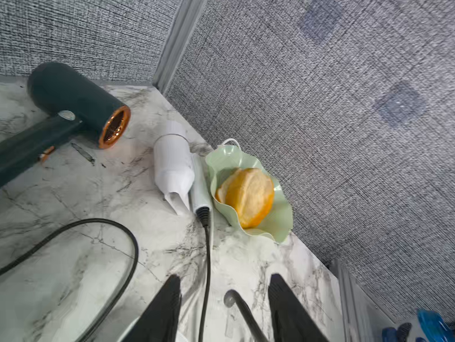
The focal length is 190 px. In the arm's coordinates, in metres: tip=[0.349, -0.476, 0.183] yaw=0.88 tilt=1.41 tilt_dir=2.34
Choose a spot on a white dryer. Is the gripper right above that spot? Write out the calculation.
White dryer: at (173, 165)
Going straight down, the gripper lands: below the picture
Error right in the picture ≈ -0.019 m
Error up in the picture ≈ 0.194 m
Picture right, in the arm's axes = (cos(yaw), sin(yaw)) = (cos(0.88), sin(0.88)) = (0.637, 0.771)
Picture up, in the arm's axes = (-sin(yaw), cos(yaw)) = (-0.771, 0.637)
Move = error right * picture right + error up * picture up = -0.019 * (0.637, 0.771) + 0.194 * (-0.771, 0.637) = (-0.162, 0.109) m
Target = tip + move = (0.349, -0.476) + (-0.162, 0.109) = (0.187, -0.367) m
Length of the move = sqrt((-0.162)^2 + 0.109^2) = 0.195 m
Lined up (within 0.02 m)? 0.195 >= 0.02, so no
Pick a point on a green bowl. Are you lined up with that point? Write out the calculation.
Green bowl: at (276, 225)
Going straight down, the gripper lands: below the picture
Error right in the picture ≈ 0.206 m
Error up in the picture ≈ 0.194 m
Picture right, in the arm's axes = (cos(yaw), sin(yaw)) = (cos(0.88), sin(0.88)) = (0.637, 0.771)
Picture up, in the arm's axes = (-sin(yaw), cos(yaw)) = (-0.771, 0.637)
Move = error right * picture right + error up * picture up = 0.206 * (0.637, 0.771) + 0.194 * (-0.771, 0.637) = (-0.018, 0.282) m
Target = tip + move = (0.349, -0.476) + (-0.018, 0.282) = (0.331, -0.194) m
Length of the move = sqrt((-0.018)^2 + 0.282^2) = 0.283 m
Lined up (within 0.02 m)? 0.283 >= 0.02, so no
